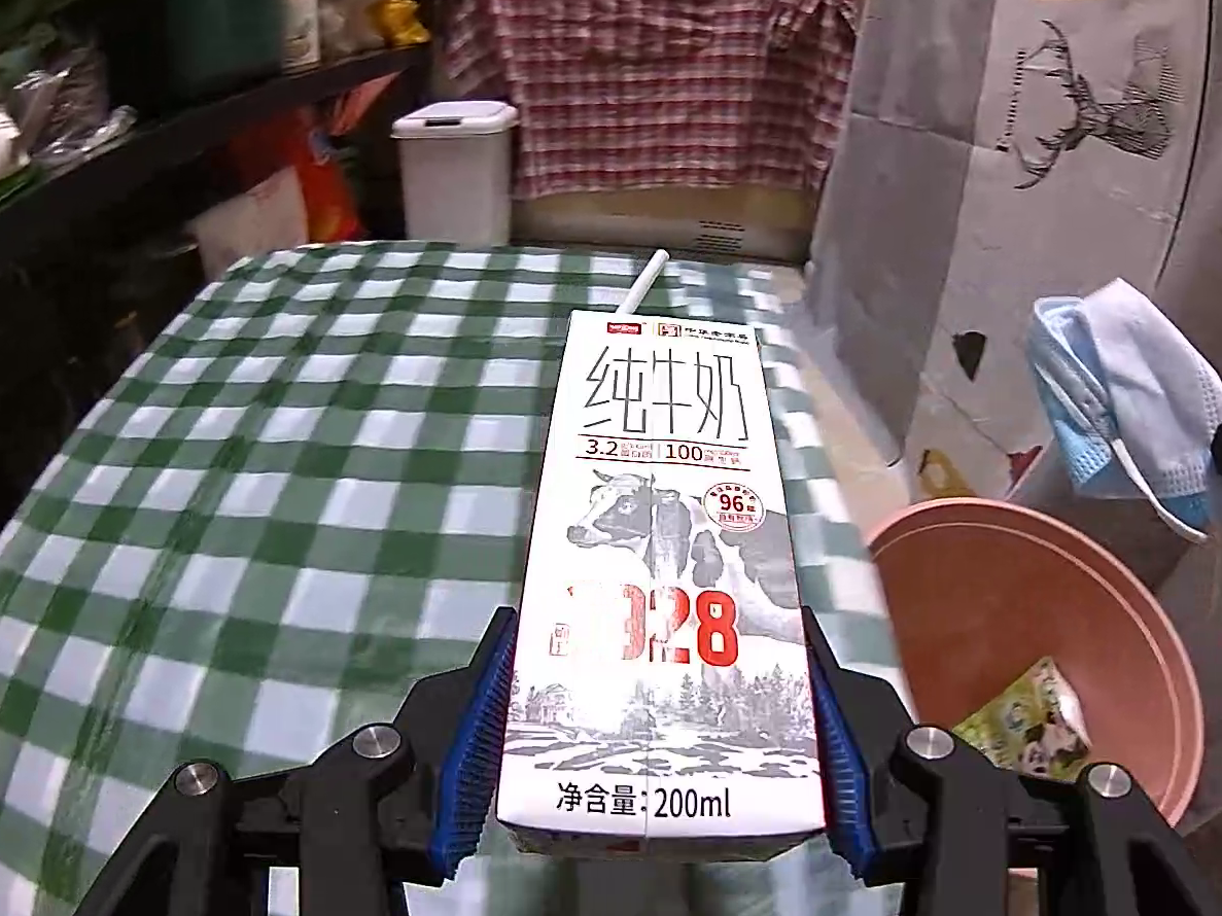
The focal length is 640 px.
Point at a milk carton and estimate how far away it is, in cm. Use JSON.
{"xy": [658, 723], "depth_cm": 8.6}
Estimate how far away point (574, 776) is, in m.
0.079
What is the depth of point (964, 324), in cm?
66.6
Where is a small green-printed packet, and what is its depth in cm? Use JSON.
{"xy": [1030, 732], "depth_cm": 36.1}
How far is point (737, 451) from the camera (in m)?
0.124
